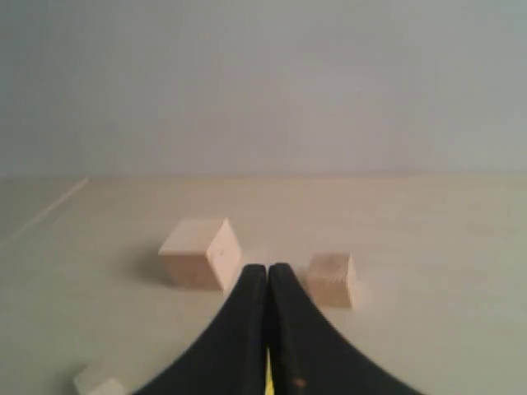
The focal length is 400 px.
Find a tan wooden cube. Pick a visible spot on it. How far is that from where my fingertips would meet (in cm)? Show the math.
Where the fingertips would meet: pixel (267, 295), depth ≈ 12.0 cm
Tan wooden cube: pixel (200, 255), depth ≈ 53.9 cm
Forward = object depth − fingertip depth = 53.9 − 12.0 = 41.9 cm
Right of the fingertips ≈ -8.3 cm
Down from the fingertips ≈ 6.5 cm
Total distance = √(forward² + right² + down²) = √(41.9² + (-8.3)² + 6.5²) = 43.2 cm
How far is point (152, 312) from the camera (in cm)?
58.1
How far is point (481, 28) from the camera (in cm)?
53.4
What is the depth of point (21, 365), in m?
0.561
